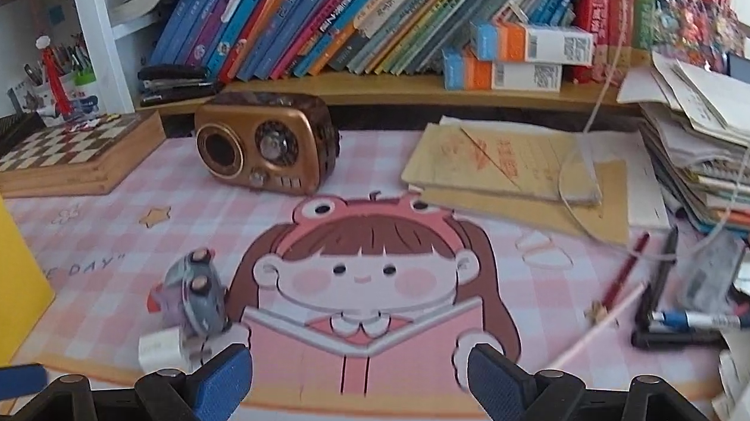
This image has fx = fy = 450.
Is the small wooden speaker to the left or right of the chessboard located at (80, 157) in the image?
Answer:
right
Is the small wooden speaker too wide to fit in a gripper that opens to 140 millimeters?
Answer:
no
